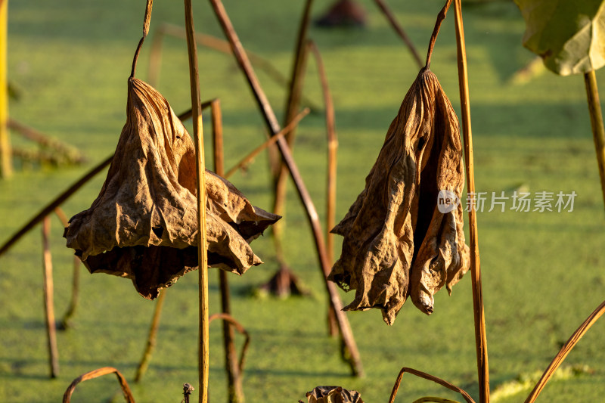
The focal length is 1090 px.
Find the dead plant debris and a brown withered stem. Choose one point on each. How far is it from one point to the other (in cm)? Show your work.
Dead plant debris: at (407, 210), depth ≈ 107.8 cm
Brown withered stem: at (330, 167), depth ≈ 154.7 cm
Gap across the image ≈ 8.7 cm
Depth gap = 154.7 - 107.8 = 46.9 cm
Total distance = sqrt(gap across the image^2 + depth gap^2) = sqrt(8.7^2 + 46.9^2) = 47.7 cm
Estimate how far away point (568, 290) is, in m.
1.720
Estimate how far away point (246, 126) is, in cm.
226.1
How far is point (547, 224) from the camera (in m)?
1.899
